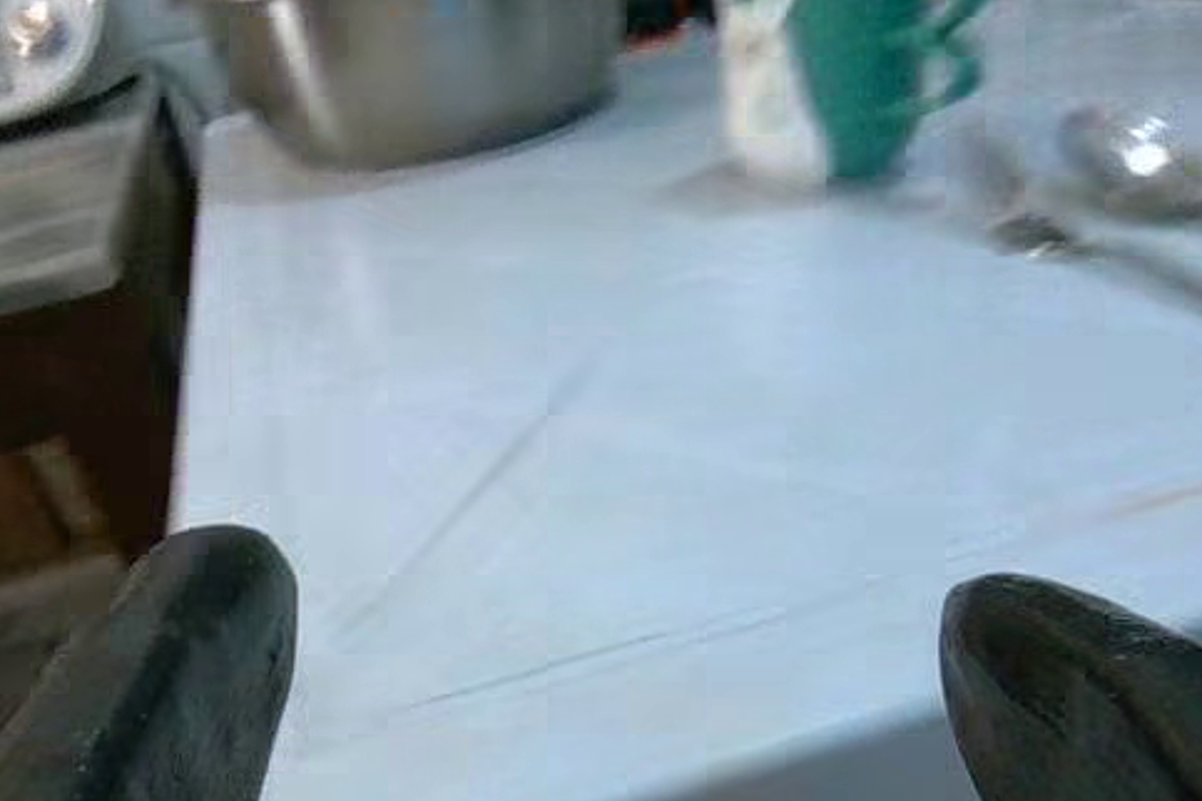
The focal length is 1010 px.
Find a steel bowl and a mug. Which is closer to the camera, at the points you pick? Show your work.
Steel bowl: pixel (379, 80), depth ≈ 50.6 cm
Mug: pixel (832, 23), depth ≈ 35.2 cm
Depths: 35.2 < 50.6
Closer: mug
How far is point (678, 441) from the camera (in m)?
0.258
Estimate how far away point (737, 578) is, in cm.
20.9
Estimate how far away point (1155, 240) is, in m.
0.319
